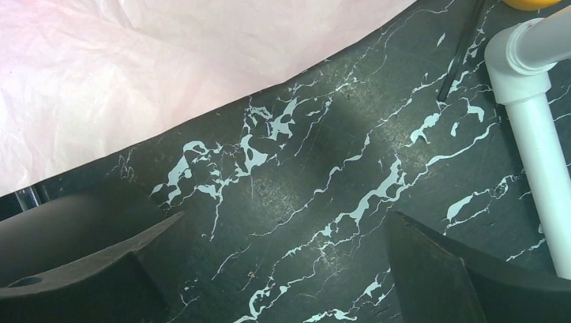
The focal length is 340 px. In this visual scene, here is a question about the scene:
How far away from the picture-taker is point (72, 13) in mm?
294

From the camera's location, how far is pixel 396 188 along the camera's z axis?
281 mm

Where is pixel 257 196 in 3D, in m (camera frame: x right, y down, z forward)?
(-0.025, 0.031, 0.300)

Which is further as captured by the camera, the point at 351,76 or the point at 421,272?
the point at 351,76

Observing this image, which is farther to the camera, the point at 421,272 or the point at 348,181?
the point at 348,181

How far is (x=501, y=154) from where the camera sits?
26.6 cm

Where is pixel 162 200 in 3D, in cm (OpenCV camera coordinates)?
(-11.2, 3.6, 31.3)

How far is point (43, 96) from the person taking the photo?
0.28m

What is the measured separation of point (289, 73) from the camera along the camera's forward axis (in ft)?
0.86

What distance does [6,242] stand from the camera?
0.632 ft

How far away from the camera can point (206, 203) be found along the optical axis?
1.008 ft

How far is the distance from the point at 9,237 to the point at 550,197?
14.05 inches

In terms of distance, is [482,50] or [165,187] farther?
[165,187]

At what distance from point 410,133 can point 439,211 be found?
6.9cm

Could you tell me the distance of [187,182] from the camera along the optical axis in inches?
12.08

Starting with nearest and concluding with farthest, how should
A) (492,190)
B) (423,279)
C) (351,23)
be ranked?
(423,279) → (351,23) → (492,190)

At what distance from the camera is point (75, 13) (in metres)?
0.29

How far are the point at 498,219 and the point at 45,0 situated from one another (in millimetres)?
421

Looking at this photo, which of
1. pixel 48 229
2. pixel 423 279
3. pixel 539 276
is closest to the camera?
pixel 539 276

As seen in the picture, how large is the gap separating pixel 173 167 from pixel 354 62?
179mm

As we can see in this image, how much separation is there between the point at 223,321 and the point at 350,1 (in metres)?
0.30

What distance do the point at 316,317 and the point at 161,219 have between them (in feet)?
0.55

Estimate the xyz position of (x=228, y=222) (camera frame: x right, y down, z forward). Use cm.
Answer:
(-5.1, 5.5, 30.7)
